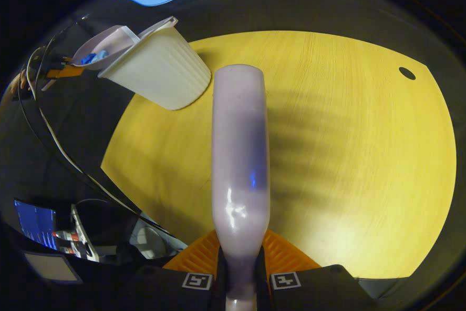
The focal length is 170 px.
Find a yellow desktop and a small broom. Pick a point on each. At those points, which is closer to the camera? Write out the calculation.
Yellow desktop: pixel (347, 156), depth ≈ 22.0 cm
Small broom: pixel (239, 156), depth ≈ 9.2 cm
Compare the depths: 9.2 < 22.0
Closer to the camera: small broom
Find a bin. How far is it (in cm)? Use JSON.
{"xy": [160, 68], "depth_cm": 21.4}
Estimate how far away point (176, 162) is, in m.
0.329
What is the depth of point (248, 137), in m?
0.093
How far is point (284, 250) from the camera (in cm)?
9.6
